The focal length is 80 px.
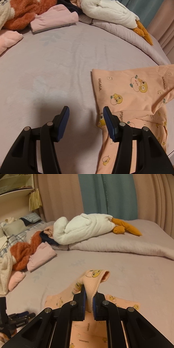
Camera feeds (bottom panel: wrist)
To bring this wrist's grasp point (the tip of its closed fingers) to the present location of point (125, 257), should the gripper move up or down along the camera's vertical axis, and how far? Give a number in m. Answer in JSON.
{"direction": "up", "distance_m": 0.073}

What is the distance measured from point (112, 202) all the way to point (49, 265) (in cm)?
114.8

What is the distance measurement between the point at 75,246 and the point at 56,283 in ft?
1.095

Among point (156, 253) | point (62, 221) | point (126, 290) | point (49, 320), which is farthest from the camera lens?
point (62, 221)

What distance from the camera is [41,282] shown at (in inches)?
16.80

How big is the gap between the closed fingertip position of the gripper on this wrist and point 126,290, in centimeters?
25.8

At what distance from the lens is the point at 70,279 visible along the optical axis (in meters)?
0.418

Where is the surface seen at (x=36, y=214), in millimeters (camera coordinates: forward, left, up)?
(1148, 931, 877)

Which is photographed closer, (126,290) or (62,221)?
(126,290)

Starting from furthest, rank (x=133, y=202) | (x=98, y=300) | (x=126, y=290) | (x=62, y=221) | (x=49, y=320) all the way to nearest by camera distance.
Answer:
(x=133, y=202) > (x=62, y=221) > (x=126, y=290) > (x=98, y=300) > (x=49, y=320)

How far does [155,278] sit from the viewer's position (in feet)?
1.017

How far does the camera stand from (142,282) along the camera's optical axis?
1.051 feet

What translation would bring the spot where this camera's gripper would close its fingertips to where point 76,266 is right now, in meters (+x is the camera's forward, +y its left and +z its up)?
(0.368, 0.064, 0.013)

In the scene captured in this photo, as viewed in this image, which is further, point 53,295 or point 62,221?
point 62,221

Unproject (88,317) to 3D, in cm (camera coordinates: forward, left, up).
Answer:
(24.5, -0.6, -20.0)

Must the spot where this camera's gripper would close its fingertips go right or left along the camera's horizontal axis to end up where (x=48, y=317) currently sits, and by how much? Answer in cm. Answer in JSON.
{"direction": "left", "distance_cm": 3.6}

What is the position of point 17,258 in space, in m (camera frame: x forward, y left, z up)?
(0.489, 0.551, 0.032)

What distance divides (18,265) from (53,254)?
314mm

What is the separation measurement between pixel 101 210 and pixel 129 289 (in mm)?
1148

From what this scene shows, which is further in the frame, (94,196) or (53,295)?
(94,196)

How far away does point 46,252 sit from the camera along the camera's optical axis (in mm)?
579

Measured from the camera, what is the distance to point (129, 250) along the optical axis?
488mm

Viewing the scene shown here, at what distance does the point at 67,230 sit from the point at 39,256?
288 millimetres

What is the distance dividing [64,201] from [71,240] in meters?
1.045

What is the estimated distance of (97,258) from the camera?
0.526 meters

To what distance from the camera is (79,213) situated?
48.02 inches

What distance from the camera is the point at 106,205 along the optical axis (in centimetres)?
99.3
